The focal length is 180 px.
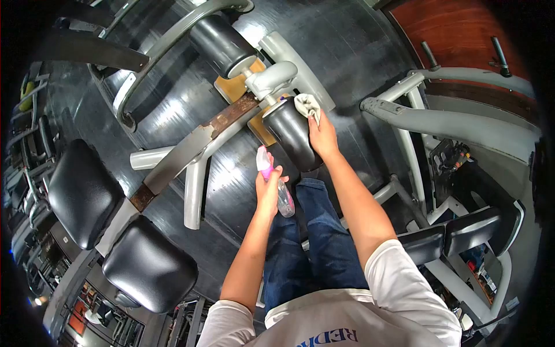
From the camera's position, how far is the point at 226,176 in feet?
3.420

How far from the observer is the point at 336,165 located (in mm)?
384

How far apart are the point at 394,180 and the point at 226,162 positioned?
42.94 inches

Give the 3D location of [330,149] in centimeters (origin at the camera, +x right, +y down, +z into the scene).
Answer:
(13.0, -7.7, 40.6)

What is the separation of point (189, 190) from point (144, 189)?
0.640m

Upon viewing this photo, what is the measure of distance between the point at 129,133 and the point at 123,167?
0.349 metres

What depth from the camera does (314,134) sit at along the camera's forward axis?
0.424 m

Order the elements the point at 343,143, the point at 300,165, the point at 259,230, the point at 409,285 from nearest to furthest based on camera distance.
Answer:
1. the point at 409,285
2. the point at 259,230
3. the point at 300,165
4. the point at 343,143

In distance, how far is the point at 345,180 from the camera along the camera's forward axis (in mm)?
358

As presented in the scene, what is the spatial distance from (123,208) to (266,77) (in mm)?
515

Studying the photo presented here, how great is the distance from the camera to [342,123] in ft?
2.990

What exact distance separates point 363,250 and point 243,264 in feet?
0.815

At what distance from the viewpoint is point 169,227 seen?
1211 mm

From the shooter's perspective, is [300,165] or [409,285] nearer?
[409,285]

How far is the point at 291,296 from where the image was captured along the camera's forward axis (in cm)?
46.2

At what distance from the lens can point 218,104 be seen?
2.876 feet

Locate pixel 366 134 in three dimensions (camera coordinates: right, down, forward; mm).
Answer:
(537, -283, 921)

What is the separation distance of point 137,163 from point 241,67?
0.969m

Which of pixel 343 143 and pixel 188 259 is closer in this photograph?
pixel 188 259

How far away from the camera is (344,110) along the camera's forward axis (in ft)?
2.866

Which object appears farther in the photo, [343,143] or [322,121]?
[343,143]

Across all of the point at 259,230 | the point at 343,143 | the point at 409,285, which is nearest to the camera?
the point at 409,285

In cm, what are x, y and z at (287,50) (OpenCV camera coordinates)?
(5.6, -62.7, 67.7)
